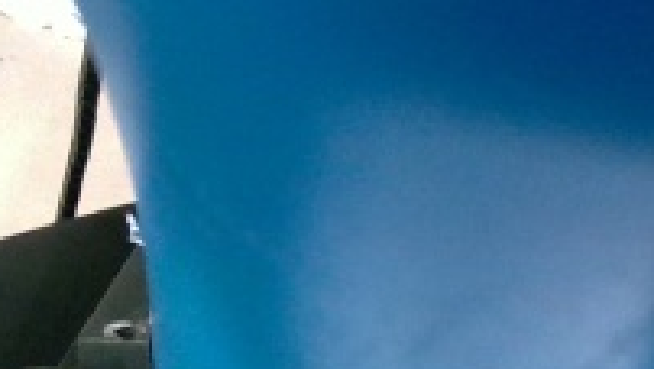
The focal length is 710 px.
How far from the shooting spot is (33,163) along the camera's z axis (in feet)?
4.189

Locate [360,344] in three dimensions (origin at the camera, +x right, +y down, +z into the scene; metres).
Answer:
(0.003, 0.012, 0.053)

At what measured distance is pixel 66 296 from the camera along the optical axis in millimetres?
363

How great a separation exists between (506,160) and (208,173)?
0.066ft

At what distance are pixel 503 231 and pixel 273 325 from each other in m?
0.019

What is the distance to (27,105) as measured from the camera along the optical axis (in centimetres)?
142.1

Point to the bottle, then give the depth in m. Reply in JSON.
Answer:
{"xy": [526, 169], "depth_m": 0.044}

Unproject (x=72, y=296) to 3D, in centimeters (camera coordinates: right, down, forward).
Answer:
(-13.4, 5.9, 36.4)

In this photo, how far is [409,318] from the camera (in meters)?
0.051

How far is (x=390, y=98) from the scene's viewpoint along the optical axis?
4.3 cm

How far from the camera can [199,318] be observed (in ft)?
0.190

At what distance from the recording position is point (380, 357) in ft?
0.174

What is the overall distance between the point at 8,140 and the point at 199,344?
1407 mm

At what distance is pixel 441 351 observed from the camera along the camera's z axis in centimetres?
5.2
